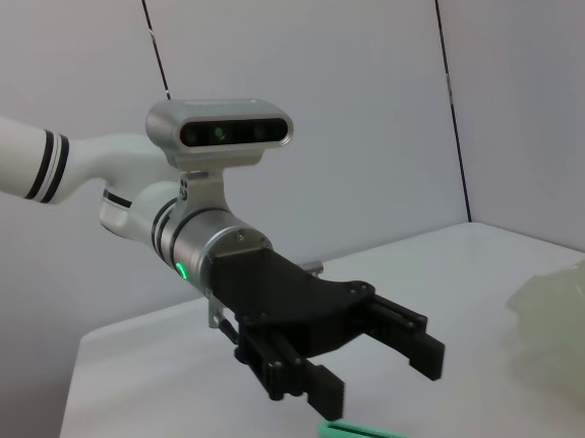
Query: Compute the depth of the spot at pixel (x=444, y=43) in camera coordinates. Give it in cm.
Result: approximately 92.7 cm
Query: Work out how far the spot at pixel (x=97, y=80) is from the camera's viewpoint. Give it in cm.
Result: approximately 81.3 cm
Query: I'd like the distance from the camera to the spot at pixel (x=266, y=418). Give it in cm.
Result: approximately 51.9 cm
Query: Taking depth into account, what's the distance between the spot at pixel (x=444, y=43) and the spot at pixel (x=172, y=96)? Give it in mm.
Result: approximately 411 mm
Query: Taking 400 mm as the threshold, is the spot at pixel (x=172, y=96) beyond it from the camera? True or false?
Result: true
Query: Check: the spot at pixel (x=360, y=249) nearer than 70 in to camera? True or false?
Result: true
